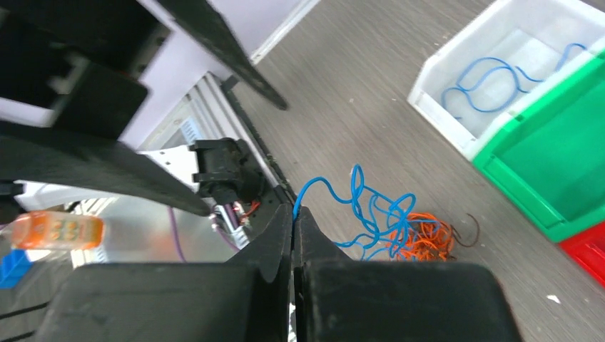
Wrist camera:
By my estimate, point 449,256 is 39.1 centimeters from the camera.
In the real scene, point 544,241 and point 55,47 are separated by 46.3 centimeters, point to point.
Looking through the camera, point 544,241 is about 34.9 centimeters away.
Point 450,179 has a depth from the camera of 41.1 centimeters.
The nearer to the camera, of point 322,199 and point 55,47, is point 55,47.
Comparing point 14,263 and point 361,231, the more distant object is point 14,263.
